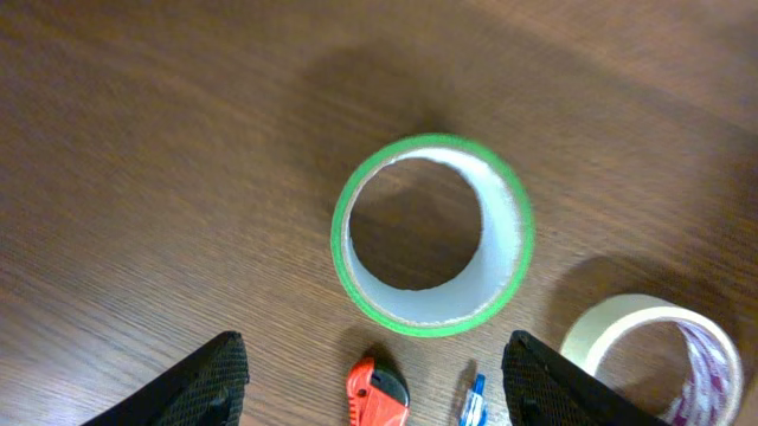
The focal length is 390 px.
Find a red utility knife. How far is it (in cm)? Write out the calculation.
Position in the image: (377, 389)
Opposite edges: (347, 391), (408, 391)
Size in the image = 408 - 347 = 61 px
Actual size ~ 3.3 cm
Depth = focal length * actual size / size in the image = 390 * 3.3 / 61 = 21.1 cm
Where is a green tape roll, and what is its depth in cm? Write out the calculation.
Position in the image: (441, 311)
Opposite edges: (432, 134), (432, 336)
Size in the image = 336 - 134 = 202 px
Actual size ~ 8.8 cm
Depth = focal length * actual size / size in the image = 390 * 8.8 / 202 = 17.0 cm
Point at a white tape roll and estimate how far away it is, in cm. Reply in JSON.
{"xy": [706, 406], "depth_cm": 21.7}
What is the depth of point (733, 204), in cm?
22.6
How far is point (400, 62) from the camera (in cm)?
20.9
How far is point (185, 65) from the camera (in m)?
0.203
